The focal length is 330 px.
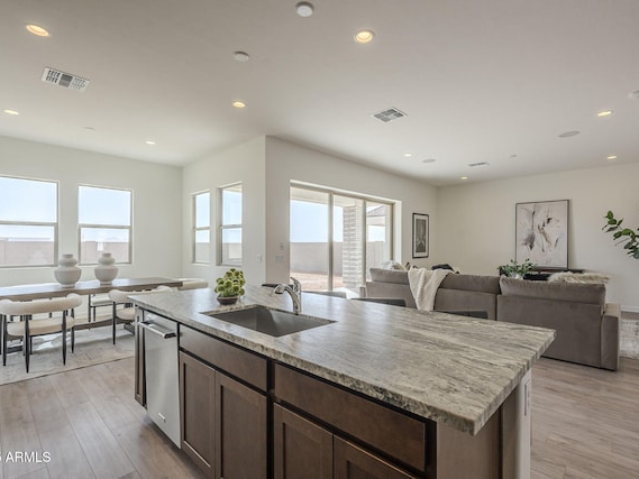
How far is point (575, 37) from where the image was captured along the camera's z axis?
2416 millimetres

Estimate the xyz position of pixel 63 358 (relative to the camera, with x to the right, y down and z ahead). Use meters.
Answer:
(-2.73, 1.27, 3.57)

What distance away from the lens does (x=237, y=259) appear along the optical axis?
18.4 ft

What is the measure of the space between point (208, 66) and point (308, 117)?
1403 mm

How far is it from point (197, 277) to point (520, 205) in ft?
23.8

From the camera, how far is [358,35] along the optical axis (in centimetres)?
246

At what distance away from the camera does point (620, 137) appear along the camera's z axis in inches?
181

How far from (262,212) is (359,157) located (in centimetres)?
218

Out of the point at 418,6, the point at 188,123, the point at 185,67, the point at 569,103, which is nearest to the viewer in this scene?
the point at 418,6

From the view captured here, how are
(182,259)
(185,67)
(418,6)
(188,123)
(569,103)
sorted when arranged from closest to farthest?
(418,6), (185,67), (569,103), (188,123), (182,259)

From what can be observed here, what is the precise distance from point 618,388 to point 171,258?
6.97 meters

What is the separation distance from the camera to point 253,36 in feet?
8.22

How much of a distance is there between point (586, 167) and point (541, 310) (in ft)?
15.6

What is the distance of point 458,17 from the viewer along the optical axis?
223 cm

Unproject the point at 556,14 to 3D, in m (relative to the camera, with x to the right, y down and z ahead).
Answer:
(1.62, -1.54, 2.18)

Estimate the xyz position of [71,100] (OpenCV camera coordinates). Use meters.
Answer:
(-2.73, -1.54, 3.68)

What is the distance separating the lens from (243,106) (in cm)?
377

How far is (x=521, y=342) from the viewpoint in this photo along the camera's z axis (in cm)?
130

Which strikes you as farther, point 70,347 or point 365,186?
point 365,186

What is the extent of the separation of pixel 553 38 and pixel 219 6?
2464 mm

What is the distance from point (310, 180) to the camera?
541 cm

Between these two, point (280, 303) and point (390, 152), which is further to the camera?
point (390, 152)

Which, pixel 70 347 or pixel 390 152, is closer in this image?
pixel 70 347
